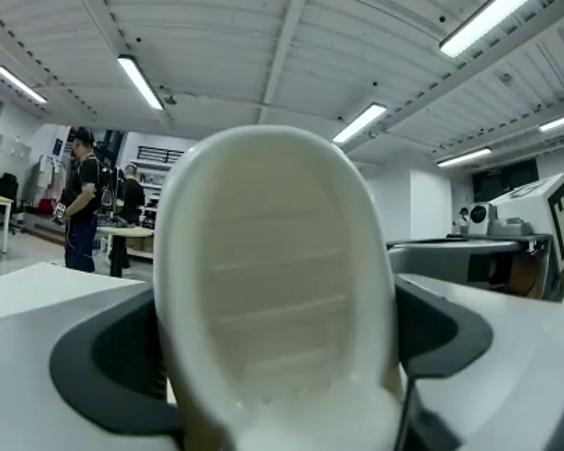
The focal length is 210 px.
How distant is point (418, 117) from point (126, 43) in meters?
4.371

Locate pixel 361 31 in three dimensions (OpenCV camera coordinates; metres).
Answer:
(0.773, -1.820, 1.391)

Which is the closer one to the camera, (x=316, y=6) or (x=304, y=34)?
(x=316, y=6)

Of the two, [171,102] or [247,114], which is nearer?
[171,102]

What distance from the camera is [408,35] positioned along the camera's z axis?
1316 millimetres

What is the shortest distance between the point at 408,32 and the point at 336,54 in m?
0.806

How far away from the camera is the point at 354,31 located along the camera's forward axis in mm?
1405

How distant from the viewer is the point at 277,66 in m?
1.899

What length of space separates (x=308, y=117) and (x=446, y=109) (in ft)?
7.537

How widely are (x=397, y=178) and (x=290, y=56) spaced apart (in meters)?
3.708

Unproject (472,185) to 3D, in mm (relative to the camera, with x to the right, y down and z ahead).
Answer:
(5059, -811, 4349)

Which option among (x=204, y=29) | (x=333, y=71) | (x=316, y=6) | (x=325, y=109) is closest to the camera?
(x=316, y=6)

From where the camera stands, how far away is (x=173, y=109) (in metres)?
3.273

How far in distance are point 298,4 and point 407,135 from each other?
132.22 inches

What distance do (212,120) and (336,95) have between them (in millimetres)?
2481

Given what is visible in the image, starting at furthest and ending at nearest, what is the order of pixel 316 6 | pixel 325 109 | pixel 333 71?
pixel 325 109 → pixel 333 71 → pixel 316 6

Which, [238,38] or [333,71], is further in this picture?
[333,71]

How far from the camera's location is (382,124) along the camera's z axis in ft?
10.193

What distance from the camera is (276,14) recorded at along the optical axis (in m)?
1.304

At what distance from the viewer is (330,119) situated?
3.189 metres

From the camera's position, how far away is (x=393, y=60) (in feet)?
5.579

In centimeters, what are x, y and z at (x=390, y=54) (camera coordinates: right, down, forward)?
(119.4, -178.8, 162.7)

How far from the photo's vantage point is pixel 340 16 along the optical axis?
1.256m
